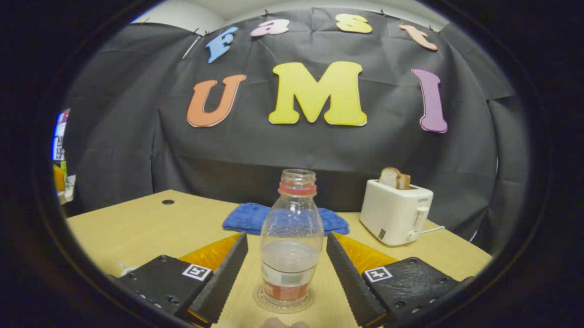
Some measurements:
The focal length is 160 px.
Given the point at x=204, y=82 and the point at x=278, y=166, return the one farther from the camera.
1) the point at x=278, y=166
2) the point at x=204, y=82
2) the point at x=204, y=82
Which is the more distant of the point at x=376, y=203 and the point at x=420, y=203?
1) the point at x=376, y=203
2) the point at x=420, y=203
1) the point at x=376, y=203
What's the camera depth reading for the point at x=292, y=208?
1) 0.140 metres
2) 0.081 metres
1) 0.140 metres
